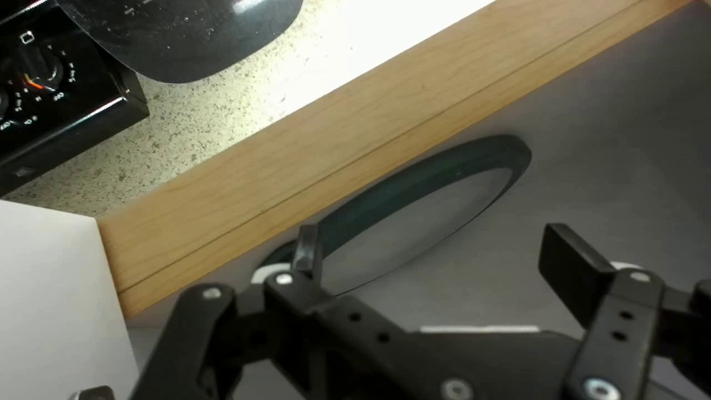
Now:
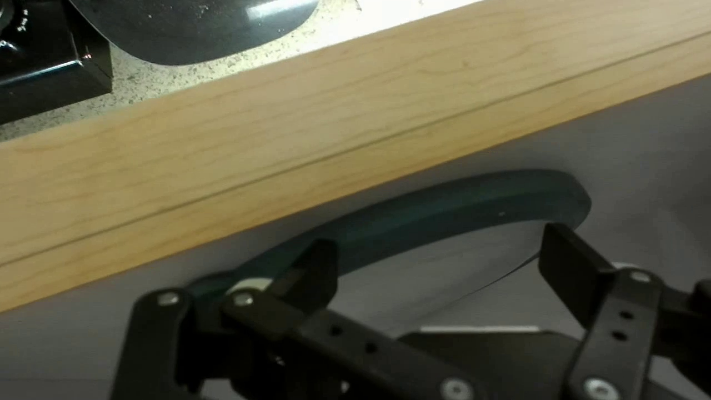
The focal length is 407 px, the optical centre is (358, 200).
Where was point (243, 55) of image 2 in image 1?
[246, 59]
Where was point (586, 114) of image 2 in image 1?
[500, 109]
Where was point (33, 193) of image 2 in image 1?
[184, 214]
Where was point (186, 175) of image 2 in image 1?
[269, 188]
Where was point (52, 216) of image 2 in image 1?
[200, 225]
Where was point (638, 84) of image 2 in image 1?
[531, 82]
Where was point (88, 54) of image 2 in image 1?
[127, 89]
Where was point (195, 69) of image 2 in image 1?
[208, 79]
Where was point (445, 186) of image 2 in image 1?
[423, 165]
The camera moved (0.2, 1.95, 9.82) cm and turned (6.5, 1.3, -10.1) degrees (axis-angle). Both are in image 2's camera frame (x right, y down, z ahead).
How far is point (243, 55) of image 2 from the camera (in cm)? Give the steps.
In image 1: (246, 59)
Lens distortion: small
With the camera's turn undone = (246, 59) rotated by (-6.5, -1.3, 10.1) degrees = (262, 91)
Disparity in y = 91 - 55 = 36 px
Pixels from centre = 91 - 200 = -109 px
Depth = (focal length * move down - pixels from centre * move ahead) / disparity = (407 * 1.95 - (-109) * 9.82) / 36 = (793.65 - (-1070.38)) / 36 = 1864.03 / 36 = 51.8 cm
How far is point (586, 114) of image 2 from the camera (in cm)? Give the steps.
In image 1: (500, 109)
Lens distortion: small
With the camera's turn undone = (500, 109) rotated by (-6.5, -1.3, 10.1) degrees = (497, 181)
Disparity in x = 497 - 586 = -89 px
Pixels from centre = 497 - 358 = 139 px
Depth = (focal length * move right - pixels from centre * move ahead) / disparity = (407 * 0.2 - 139 * 9.82) / (-89) = (81.4 - 1364.98) / (-89) = -1283.58 / (-89) = 14.4 cm
